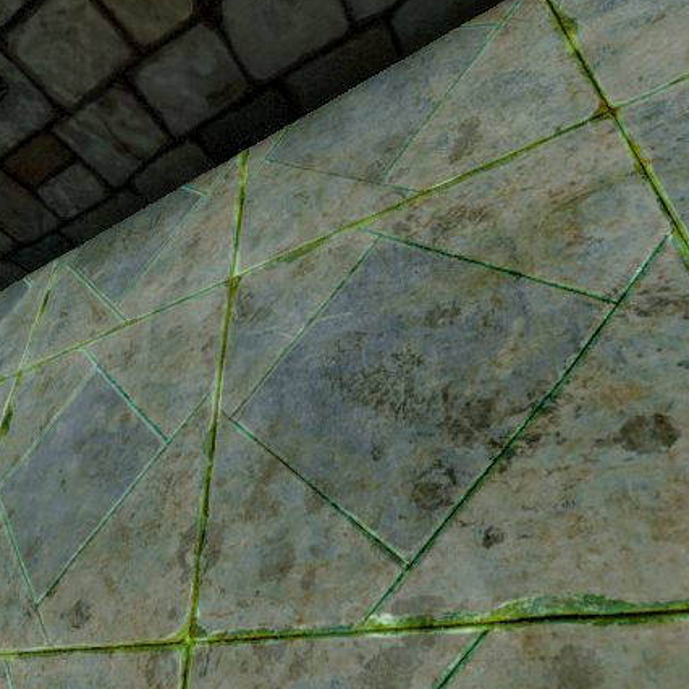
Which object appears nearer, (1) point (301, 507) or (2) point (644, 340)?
(2) point (644, 340)

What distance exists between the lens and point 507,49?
6.10 feet

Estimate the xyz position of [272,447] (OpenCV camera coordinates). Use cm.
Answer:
(-21, 29, 142)

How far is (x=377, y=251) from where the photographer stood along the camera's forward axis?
1.64 meters

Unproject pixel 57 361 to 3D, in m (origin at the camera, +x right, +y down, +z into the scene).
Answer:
(-1.28, 0.08, 2.16)

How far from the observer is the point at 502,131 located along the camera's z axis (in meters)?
1.67

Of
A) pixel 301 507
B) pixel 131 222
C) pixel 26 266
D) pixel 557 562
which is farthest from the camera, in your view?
pixel 26 266

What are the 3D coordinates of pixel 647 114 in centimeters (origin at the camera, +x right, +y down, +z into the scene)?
(74, -57, 147)

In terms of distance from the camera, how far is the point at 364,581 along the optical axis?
43.9 inches

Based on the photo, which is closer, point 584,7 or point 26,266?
point 584,7

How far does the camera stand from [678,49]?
5.05 ft

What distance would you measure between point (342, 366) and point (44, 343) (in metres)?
1.64

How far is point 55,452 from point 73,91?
4.68 feet

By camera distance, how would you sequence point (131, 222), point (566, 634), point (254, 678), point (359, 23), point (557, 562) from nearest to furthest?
point (566, 634), point (557, 562), point (254, 678), point (359, 23), point (131, 222)

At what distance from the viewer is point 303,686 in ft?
3.43

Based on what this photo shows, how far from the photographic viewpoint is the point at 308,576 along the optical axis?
1173 mm

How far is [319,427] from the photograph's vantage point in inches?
54.5

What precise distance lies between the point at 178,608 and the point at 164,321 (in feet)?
3.54

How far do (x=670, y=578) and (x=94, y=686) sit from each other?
136 centimetres

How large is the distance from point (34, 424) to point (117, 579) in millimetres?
938

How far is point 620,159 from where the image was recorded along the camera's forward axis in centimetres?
143

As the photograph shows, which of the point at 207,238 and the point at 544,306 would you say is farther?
the point at 207,238

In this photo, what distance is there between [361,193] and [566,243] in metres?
0.71
